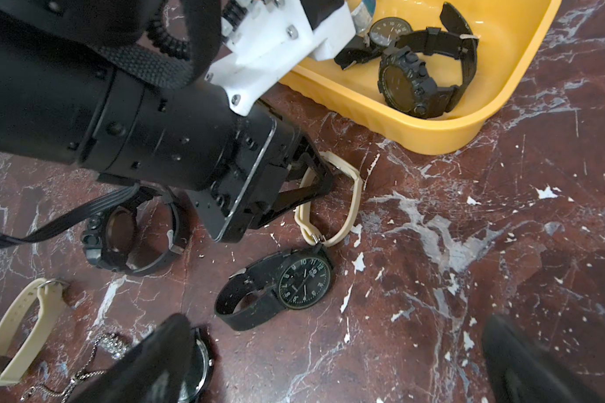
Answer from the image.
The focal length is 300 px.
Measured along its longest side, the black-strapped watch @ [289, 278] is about 0.090 meters.
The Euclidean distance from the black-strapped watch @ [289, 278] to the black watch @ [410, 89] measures 0.154 meters.
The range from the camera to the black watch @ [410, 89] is 0.223 meters.
